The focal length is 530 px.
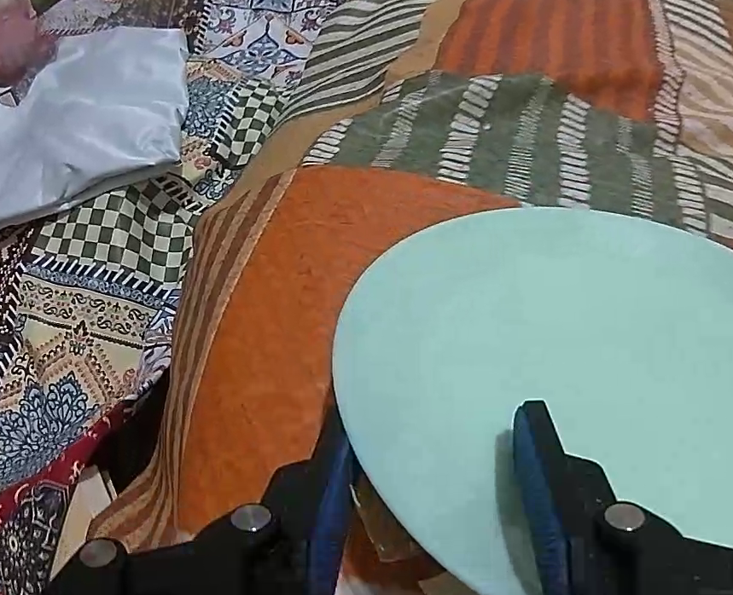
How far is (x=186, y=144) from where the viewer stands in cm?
48.9

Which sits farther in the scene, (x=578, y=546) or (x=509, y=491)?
(x=509, y=491)

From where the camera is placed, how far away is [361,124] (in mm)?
286

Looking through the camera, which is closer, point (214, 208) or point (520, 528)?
point (520, 528)

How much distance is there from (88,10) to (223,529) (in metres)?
0.896

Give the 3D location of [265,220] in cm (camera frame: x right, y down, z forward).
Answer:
(-4.8, -3.6, 24.1)

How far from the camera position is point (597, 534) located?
7.1 centimetres

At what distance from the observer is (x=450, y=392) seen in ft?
0.412

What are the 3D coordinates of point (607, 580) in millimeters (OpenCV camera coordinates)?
(34, 43, 63)

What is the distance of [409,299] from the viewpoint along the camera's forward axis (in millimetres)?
146

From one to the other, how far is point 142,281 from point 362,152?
0.252 metres

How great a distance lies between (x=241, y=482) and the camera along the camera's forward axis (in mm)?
158

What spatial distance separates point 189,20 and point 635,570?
2.781 feet

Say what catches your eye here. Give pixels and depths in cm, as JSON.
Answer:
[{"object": "round pale mint-green plate", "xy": [594, 350], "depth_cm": 14.3}, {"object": "grey folded cloth", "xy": [39, 137], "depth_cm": 44.2}]

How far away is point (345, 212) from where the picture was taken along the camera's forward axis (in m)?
0.233

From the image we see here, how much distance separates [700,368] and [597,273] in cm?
4.8

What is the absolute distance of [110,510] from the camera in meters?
0.242

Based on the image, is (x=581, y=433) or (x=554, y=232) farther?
(x=554, y=232)
